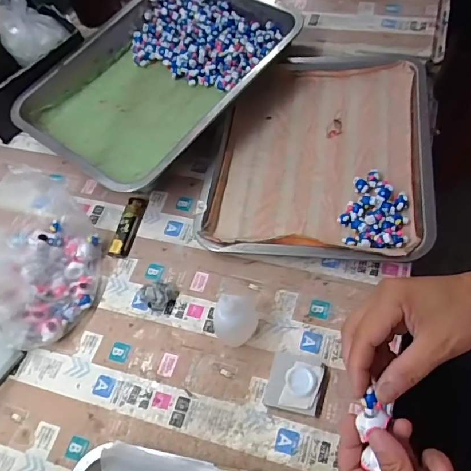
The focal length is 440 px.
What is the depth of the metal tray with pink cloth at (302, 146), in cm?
54.2
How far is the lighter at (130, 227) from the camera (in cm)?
53.5
